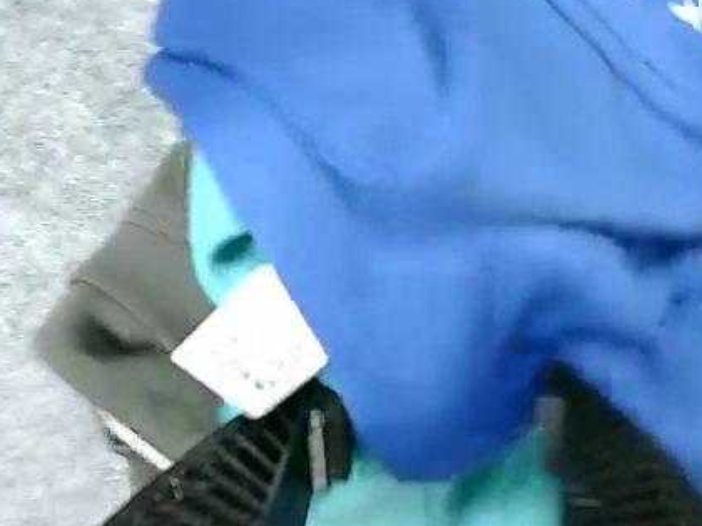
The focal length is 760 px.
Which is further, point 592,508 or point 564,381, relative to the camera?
point 564,381

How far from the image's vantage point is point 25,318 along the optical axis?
0.213m

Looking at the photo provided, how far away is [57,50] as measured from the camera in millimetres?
209

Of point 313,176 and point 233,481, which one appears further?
point 313,176

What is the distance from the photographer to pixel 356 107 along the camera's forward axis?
12.0cm

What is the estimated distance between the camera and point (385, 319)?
12.3 centimetres

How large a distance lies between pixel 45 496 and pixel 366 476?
0.362 feet

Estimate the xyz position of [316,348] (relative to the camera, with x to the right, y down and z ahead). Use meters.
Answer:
(-0.005, 0.014, 0.122)

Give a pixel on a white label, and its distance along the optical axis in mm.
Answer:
(249,344), 121 mm

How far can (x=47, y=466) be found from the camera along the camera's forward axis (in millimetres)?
213

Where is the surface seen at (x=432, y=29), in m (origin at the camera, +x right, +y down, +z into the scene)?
(0.013, -0.038, 0.125)

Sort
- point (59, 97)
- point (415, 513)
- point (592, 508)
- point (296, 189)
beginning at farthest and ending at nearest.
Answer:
point (59, 97)
point (415, 513)
point (296, 189)
point (592, 508)

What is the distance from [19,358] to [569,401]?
0.518 feet

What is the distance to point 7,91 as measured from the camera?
210 mm

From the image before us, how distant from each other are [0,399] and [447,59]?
161 mm

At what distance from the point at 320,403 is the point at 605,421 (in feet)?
0.144

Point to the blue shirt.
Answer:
(497,124)

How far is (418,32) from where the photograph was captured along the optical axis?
12.5cm

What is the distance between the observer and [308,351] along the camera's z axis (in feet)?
0.399
